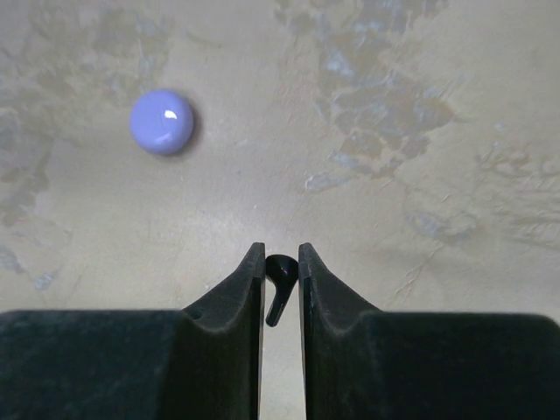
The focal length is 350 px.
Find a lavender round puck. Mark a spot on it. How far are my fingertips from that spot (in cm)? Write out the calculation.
Where the fingertips would meet: at (283, 251), depth ~ 15.0 cm
Lavender round puck: at (162, 122), depth ~ 25.2 cm
Ahead = object depth - fingertip depth = 25.2 - 15.0 = 10.2 cm
Right of the fingertips ~ -9.0 cm
Down from the fingertips ~ -8.4 cm
Total distance = sqrt(ahead**2 + right**2 + down**2) = sqrt(10.2**2 + (-9.0)**2 + (-8.4)**2) = 16.0 cm
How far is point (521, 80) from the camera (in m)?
0.233
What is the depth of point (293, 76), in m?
0.260
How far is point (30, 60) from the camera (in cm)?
30.1
